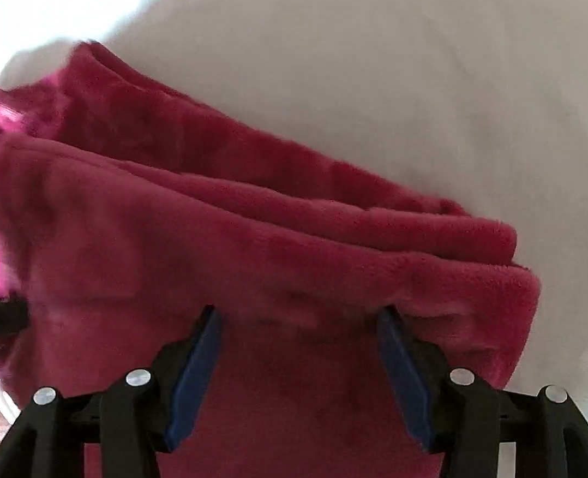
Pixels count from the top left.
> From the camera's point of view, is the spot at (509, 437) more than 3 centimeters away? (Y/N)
Y.
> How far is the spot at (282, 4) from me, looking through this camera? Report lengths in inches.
8.3 inches.
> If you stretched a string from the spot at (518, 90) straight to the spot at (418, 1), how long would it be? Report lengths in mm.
99 millimeters.
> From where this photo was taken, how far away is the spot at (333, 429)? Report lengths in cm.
12.1 centimeters.
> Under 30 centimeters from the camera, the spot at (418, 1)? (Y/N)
Y.
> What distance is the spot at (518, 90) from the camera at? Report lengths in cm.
16.9 centimeters.
